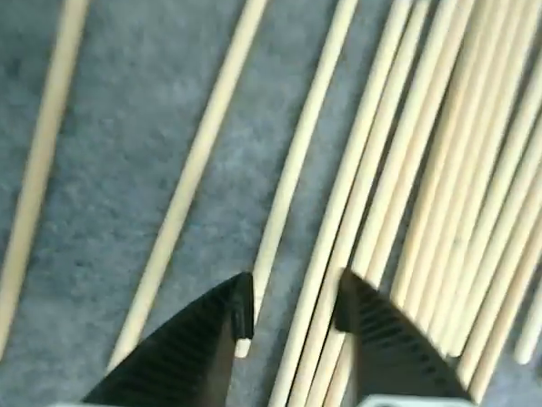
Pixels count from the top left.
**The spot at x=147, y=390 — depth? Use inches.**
3.3

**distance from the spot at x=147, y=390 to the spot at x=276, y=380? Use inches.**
2.9

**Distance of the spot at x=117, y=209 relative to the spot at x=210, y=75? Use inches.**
2.2

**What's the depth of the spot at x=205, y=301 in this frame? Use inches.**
4.5

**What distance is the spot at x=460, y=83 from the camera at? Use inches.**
5.7

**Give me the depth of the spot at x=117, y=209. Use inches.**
5.6

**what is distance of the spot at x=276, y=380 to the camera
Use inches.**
5.8

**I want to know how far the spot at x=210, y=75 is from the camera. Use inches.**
5.4

